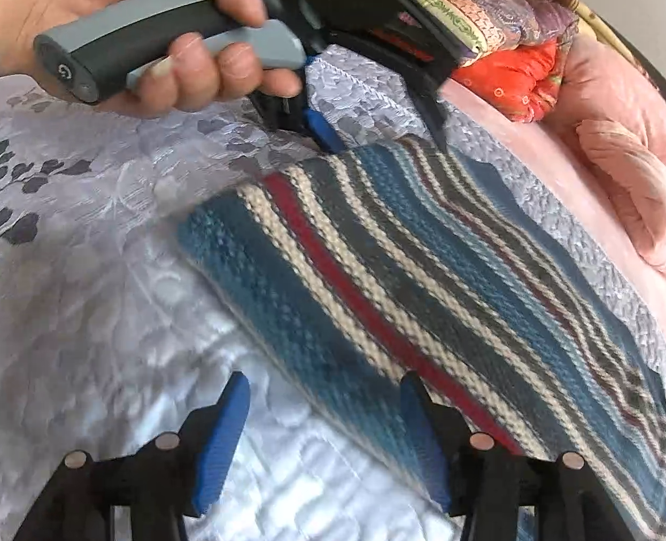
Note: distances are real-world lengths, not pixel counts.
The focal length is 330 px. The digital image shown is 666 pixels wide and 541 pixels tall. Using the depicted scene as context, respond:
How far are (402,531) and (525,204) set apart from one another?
0.345m

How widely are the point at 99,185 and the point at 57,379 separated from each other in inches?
4.86

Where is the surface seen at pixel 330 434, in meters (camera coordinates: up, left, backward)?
(-0.072, 0.001, -0.131)

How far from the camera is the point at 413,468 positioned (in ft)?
0.416

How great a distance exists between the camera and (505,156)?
0.392 metres

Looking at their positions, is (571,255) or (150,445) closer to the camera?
(150,445)

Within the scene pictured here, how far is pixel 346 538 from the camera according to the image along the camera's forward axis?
0.345ft

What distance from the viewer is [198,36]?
110mm

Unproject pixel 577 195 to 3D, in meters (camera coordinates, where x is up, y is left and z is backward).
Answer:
(0.147, -0.442, -0.464)

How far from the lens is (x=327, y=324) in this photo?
0.144 metres

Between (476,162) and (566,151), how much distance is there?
22.92 inches

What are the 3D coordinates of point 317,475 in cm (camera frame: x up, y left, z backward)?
(-8.6, 0.6, -11.9)

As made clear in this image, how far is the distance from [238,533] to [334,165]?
18.6 cm

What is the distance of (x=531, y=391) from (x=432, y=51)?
0.197m

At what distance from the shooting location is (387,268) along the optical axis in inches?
6.56

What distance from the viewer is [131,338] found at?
126mm

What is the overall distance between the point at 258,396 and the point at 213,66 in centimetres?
15.2

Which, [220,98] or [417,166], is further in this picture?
[417,166]

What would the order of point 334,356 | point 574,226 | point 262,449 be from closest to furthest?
point 262,449 < point 334,356 < point 574,226

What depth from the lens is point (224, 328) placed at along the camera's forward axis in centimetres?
14.5

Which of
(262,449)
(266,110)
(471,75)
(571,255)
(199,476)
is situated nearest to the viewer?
(199,476)

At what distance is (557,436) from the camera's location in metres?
0.142
